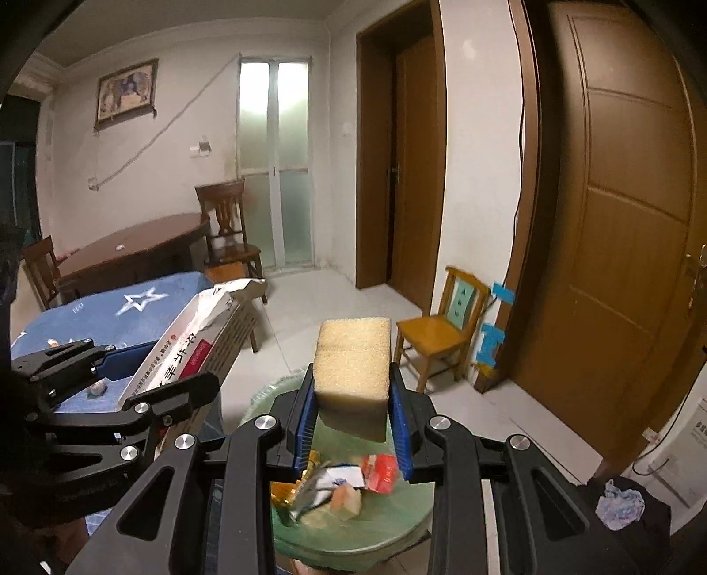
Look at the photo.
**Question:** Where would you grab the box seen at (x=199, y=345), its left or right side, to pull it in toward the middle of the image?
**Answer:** Right

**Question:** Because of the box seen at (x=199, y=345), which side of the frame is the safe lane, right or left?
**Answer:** Right

